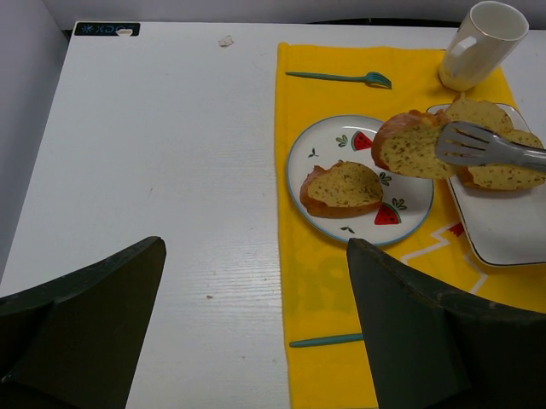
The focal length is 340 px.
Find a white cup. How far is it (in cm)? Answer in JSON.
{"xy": [493, 27], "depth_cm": 49.7}
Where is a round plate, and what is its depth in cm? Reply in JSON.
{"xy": [344, 136], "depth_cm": 49.9}
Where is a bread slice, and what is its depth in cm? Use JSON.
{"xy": [345, 191], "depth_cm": 43.5}
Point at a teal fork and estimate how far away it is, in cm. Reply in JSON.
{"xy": [372, 78], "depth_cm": 55.0}
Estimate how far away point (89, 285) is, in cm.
9.1
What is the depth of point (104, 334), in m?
0.098
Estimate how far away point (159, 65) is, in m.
0.552
